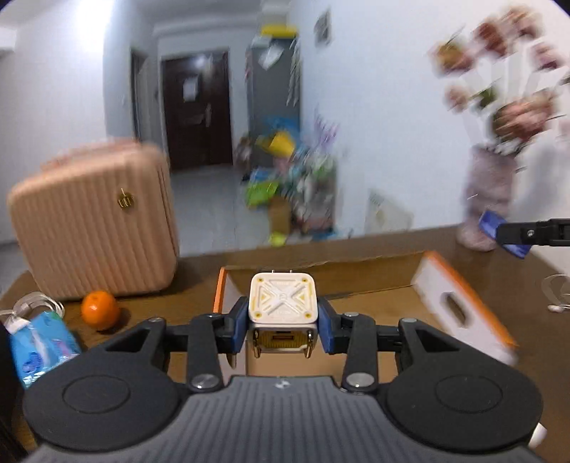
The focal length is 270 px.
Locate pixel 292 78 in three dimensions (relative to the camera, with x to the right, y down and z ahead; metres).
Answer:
(0.094, -1.738, 2.562)

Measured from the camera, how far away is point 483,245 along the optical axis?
515mm

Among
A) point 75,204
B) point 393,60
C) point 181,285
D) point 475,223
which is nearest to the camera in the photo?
point 75,204

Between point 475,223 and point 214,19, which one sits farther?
point 214,19

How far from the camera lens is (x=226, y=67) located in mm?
3768

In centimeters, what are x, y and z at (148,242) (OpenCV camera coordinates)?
(-20.4, 0.8, 36.5)

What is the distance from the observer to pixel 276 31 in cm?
233.7

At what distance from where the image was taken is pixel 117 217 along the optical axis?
0.334m

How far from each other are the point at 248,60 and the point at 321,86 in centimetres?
100.1

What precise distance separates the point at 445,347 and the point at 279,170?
2721mm

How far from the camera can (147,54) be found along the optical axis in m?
2.889

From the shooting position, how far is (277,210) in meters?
2.129

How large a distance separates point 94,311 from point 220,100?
4513mm

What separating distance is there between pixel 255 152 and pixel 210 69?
221.6 centimetres

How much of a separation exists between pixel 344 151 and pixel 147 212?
170.7cm

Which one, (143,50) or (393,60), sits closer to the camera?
(393,60)

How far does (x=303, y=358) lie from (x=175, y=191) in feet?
12.104

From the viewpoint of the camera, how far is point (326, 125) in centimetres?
207.8

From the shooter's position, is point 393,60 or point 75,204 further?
point 393,60

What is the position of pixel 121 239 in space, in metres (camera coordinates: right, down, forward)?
(-0.246, 0.003, 0.351)

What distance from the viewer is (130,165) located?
1.029 ft

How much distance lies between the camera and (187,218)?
106.00 inches

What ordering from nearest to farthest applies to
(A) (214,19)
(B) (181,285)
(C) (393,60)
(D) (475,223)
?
(B) (181,285), (D) (475,223), (C) (393,60), (A) (214,19)
